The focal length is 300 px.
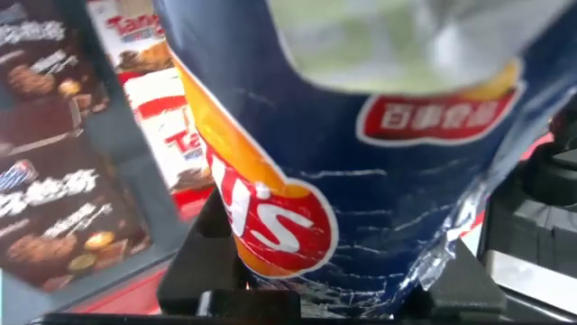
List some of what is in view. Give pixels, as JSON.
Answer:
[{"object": "chips can", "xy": [379, 181]}]

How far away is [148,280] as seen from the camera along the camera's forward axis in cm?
24.8
